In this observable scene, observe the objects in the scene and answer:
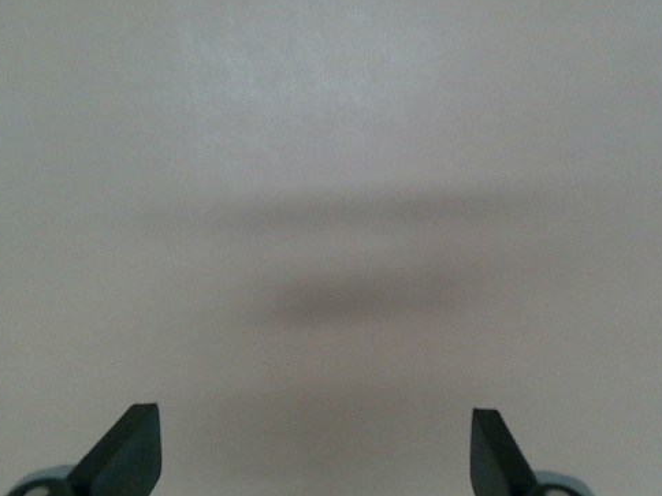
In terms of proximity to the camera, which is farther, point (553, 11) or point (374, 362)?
point (374, 362)

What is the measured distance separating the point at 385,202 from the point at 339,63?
141mm

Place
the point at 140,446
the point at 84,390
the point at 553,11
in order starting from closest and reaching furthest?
the point at 140,446 → the point at 553,11 → the point at 84,390

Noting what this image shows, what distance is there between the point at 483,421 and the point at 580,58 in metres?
0.469

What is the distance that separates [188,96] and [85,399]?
333 mm

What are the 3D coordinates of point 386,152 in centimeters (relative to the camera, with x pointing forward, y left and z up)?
(51.3, -5.4, 9.4)

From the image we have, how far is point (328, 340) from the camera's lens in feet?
1.819

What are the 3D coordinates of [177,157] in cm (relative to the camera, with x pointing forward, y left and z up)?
(51.4, 14.8, 8.7)

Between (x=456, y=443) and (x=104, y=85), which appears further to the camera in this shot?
(x=456, y=443)

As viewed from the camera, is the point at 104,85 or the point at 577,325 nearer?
the point at 104,85

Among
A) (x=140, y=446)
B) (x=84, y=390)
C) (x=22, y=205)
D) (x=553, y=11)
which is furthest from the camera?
(x=84, y=390)

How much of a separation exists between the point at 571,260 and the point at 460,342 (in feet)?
0.468

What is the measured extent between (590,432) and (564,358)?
95 millimetres

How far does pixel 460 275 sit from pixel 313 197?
0.169 meters

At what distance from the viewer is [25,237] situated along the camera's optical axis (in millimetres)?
532

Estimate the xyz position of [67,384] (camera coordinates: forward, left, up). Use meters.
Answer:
(0.565, 0.273, -0.142)

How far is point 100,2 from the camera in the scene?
48.5 cm

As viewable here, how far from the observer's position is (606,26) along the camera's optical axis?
19.15 inches

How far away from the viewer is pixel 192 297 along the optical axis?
544mm

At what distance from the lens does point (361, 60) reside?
0.495 meters

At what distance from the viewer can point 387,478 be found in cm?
58.9

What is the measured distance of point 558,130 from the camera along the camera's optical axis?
50.8 cm

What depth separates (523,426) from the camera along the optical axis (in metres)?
0.576
